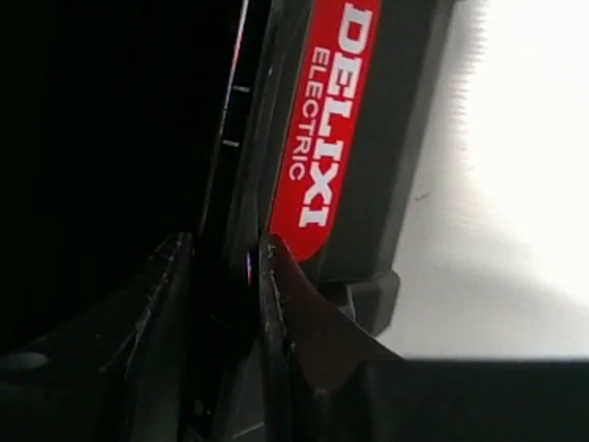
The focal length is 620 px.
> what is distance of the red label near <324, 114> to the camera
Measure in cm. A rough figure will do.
16
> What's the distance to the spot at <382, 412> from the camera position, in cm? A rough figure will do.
3
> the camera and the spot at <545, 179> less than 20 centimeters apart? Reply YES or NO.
NO
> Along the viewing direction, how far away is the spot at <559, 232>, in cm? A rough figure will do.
31
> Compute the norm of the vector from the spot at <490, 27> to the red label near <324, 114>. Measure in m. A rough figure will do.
0.19
